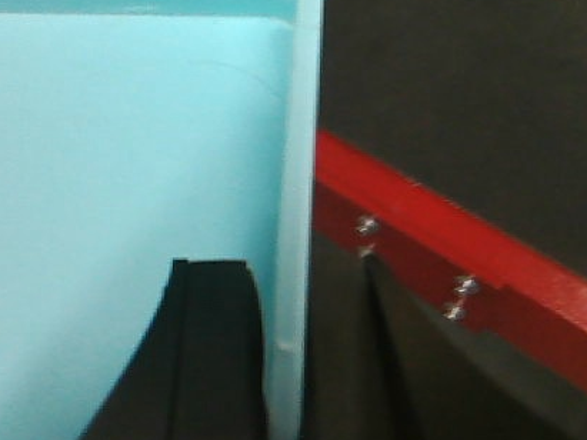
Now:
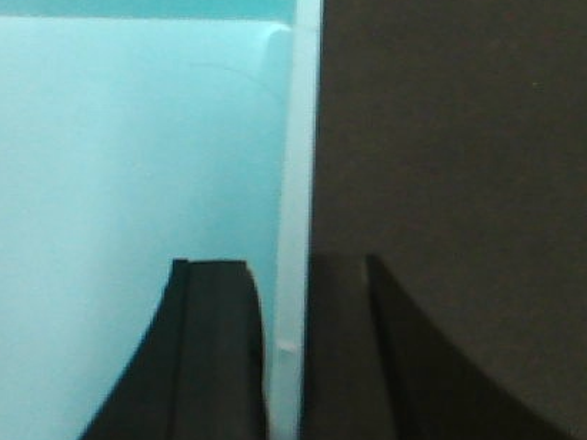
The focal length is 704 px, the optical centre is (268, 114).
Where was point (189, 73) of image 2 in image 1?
[190, 70]
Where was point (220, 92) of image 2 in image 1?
[221, 88]
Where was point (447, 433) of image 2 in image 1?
on the gripper
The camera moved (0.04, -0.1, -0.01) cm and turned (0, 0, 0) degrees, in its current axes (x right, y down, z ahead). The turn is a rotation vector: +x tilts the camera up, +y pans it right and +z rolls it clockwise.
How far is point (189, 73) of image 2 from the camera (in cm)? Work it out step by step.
In image 1: (190, 70)
Lens distortion: small
Corrected for the turn = (190, 70) rotated by (0, 0, 0) degrees = (190, 70)
Parallax in y = 70 − 73 = -3 px, too small to triangulate
Estimated depth ≈ 23.3 cm
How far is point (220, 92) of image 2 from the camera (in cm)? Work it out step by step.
In image 1: (221, 88)
Lens distortion: small
Corrected for the turn = (221, 88) rotated by (0, 0, 0) degrees = (221, 88)
Parallax in y = 88 − 92 = -4 px, too small to triangulate
Estimated depth ≈ 23.0 cm
